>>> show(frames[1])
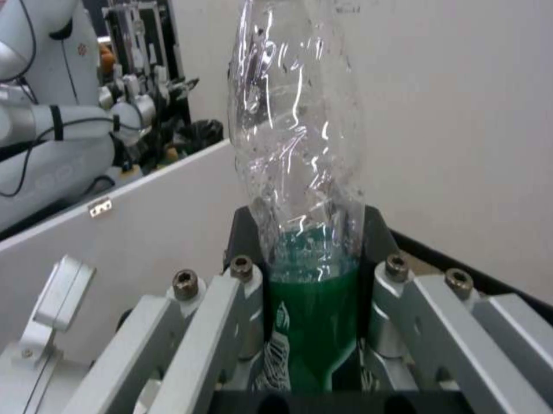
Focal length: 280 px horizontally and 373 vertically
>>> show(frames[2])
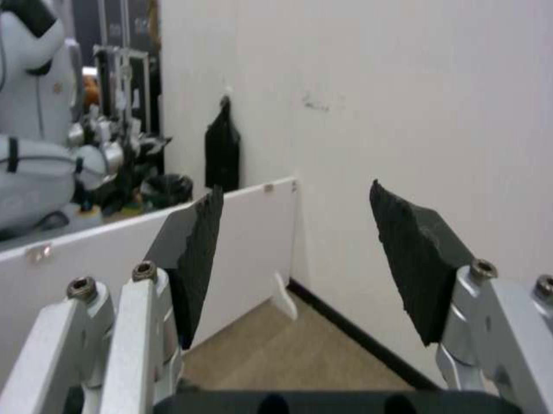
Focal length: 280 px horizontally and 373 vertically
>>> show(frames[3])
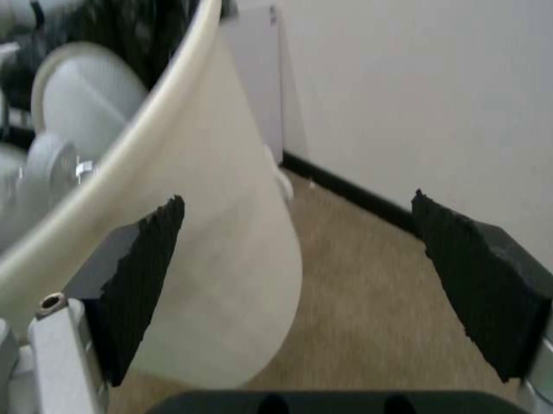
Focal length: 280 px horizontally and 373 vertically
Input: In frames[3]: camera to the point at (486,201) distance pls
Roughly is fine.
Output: From where the picture was taken, the point at (486,201) is about 63 cm away.
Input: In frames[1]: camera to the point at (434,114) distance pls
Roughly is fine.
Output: Relative to the camera, the point at (434,114) sits at a depth of 90 cm.
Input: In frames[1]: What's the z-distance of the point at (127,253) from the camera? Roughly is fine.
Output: In camera coordinates, the point at (127,253) has a depth of 71 cm.
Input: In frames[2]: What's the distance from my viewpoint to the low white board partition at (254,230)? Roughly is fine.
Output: The picture puts the low white board partition at (254,230) at a depth of 109 cm.
